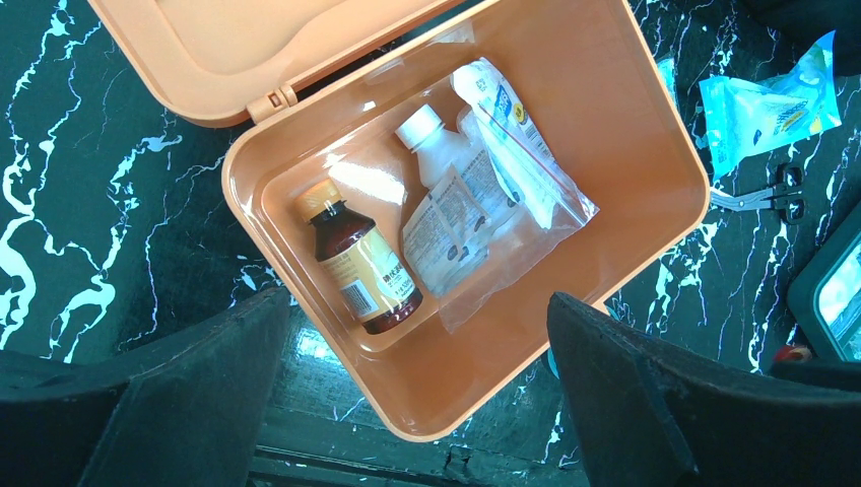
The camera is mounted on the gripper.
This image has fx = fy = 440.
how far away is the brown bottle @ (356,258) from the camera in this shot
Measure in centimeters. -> 26.2 cm
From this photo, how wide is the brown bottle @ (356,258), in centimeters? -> 3.9 cm
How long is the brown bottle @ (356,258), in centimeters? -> 9.9 cm
